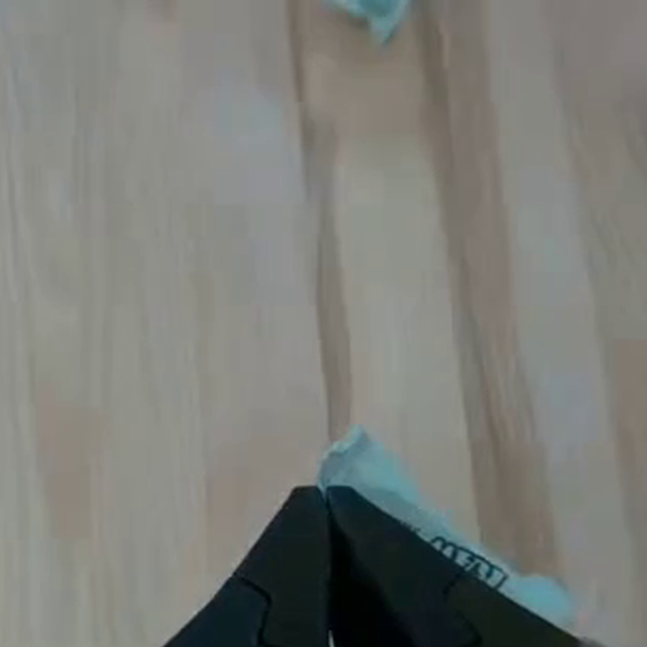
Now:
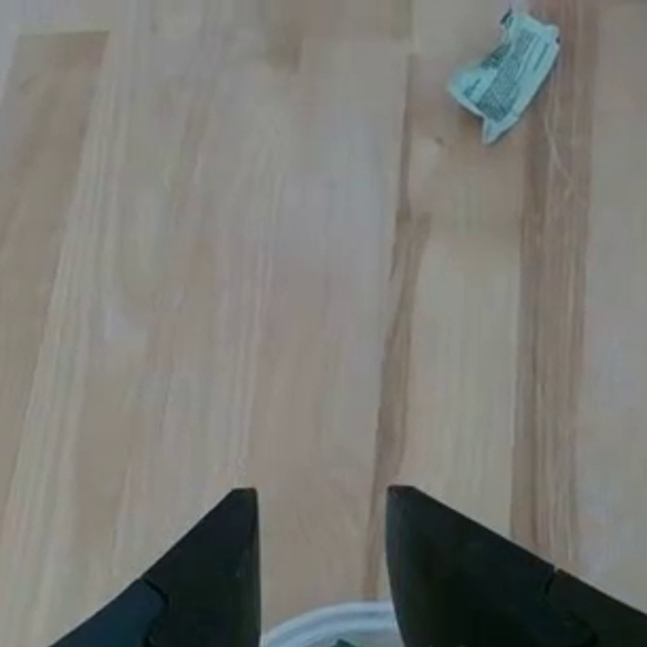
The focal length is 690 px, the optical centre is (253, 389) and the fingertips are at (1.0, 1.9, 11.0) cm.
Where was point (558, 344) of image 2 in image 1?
[484, 236]
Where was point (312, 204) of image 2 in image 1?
[218, 147]
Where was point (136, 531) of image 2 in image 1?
[110, 515]
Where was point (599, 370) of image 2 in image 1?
[527, 255]
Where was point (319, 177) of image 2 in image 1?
[219, 117]
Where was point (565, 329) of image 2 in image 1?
[487, 219]
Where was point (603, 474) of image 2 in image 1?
[549, 361]
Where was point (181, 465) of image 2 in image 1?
[140, 440]
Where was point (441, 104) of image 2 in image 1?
[325, 14]
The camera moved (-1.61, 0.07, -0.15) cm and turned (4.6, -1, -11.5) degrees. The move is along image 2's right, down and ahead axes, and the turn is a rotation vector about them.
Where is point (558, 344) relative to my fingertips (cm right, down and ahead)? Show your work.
Match in image 1: (484, 236)
Lens distortion: small
Corrected for the turn = (484, 236) rotated by (-4.6, 1, 11.5) degrees = (515, 342)
Disparity in x = 515 - 558 = -43 px
Pixels from centre = 515 - 253 = 262 px
Depth = (focal length * move right - pixels from centre * move ahead) / disparity = (690 * (-1.61) - 262 * (-0.15)) / (-43) = (-1110.9 - (-39.3)) / (-43) = -1071.6 / (-43) = 24.9 cm
Right of the camera = (x - centre x) * depth / focal length = (558 - 253) * 24.9 / 690 = 11.0 cm
Down from the camera = (y - centre y) * depth / focal length = (344 - 389) * 24.9 / 690 = -1.6 cm
Offset = (right, down, depth) - fingertips = (11.0, -1.6, 24.9) - (1.0, 1.9, 11.0) = (10.0, -3.5, 13.9) cm
Would the fingertips close on that exact spot? no
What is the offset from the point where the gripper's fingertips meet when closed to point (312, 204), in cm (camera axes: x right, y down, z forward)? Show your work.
Match in image 1: (218, 147)
Lens distortion: small
Corrected for the turn = (218, 147) rotated by (-4.6, 1, 11.5) degrees = (273, 206)
Disparity in x = 273 - 312 = -39 px
Pixels from centre = 273 - 253 = 20 px
Depth = (focal length * move right - pixels from centre * move ahead) / disparity = (690 * (-1.61) - 20 * (-0.15)) / (-39) = (-1110.9 - (-3)) / (-39) = -1107.9 / (-39) = 28.4 cm
Right of the camera = (x - centre x) * depth / focal length = (312 - 253) * 28.4 / 690 = 2.4 cm
Down from the camera = (y - centre y) * depth / focal length = (204 - 389) * 28.4 / 690 = -7.6 cm
Offset = (right, down, depth) - fingertips = (2.4, -7.6, 28.4) - (1.0, 1.9, 11.0) = (1.4, -9.5, 17.4) cm
Would the fingertips close on that exact spot? no
